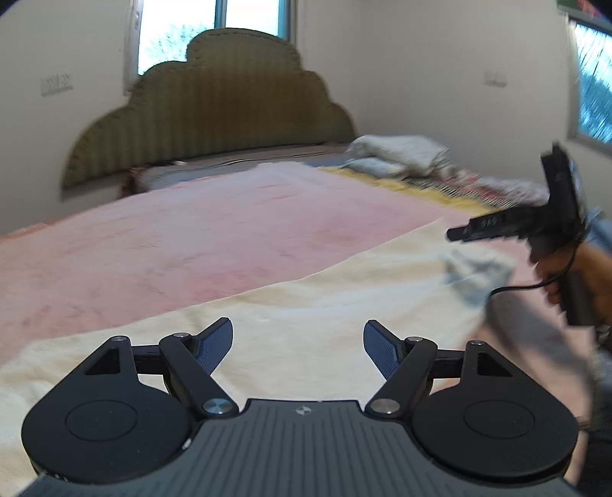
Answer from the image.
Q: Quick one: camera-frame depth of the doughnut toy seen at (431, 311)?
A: The camera can't see the doughnut toy from here.
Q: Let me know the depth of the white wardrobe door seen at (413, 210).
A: I can't see the white wardrobe door here.
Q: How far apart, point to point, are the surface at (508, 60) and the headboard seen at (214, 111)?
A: It comes to 183.2 cm.
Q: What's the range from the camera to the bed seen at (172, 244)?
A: Roughly 37.2 cm.
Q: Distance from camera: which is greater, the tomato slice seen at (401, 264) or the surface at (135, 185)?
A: I don't see any tomato slice in this image.
